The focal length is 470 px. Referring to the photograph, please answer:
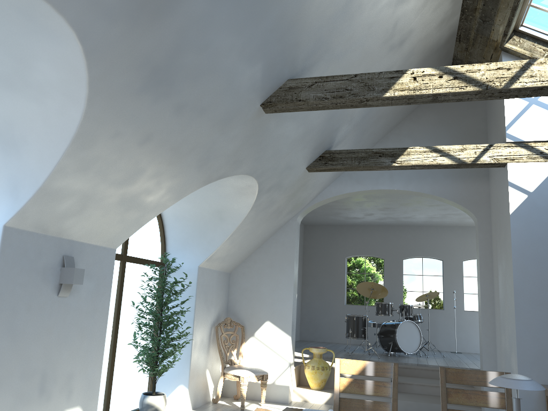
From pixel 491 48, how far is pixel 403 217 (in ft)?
17.8

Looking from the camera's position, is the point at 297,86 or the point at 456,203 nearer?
the point at 297,86

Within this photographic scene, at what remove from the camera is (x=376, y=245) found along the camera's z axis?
39.2 ft

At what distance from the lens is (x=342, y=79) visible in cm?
405

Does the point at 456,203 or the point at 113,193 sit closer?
the point at 113,193

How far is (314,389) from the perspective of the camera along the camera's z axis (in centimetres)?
705

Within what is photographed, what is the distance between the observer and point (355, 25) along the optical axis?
13.9 ft

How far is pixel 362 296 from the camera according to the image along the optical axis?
39.0ft

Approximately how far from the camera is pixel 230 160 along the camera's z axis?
4.64 metres

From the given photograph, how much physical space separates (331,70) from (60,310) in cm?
320

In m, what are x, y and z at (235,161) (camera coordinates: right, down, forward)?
(-0.38, -0.44, 4.71)

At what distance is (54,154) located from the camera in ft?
10.3

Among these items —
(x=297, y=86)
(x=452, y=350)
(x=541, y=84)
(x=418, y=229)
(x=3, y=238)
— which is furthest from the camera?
(x=418, y=229)

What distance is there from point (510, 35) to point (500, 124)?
1.03m

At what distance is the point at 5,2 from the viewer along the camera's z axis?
228cm

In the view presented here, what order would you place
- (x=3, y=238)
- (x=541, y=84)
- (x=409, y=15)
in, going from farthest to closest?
(x=409, y=15) → (x=541, y=84) → (x=3, y=238)

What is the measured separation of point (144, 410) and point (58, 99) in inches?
147

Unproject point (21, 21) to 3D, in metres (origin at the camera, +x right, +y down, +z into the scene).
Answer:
(-1.30, -0.94, 2.44)

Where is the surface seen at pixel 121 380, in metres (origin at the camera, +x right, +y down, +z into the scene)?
(-1.76, 2.02, 5.48)

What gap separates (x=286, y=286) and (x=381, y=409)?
3757 millimetres

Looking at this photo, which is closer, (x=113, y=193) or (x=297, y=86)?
(x=113, y=193)

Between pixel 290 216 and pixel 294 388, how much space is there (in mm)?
2568

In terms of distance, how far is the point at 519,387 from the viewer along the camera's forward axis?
222cm
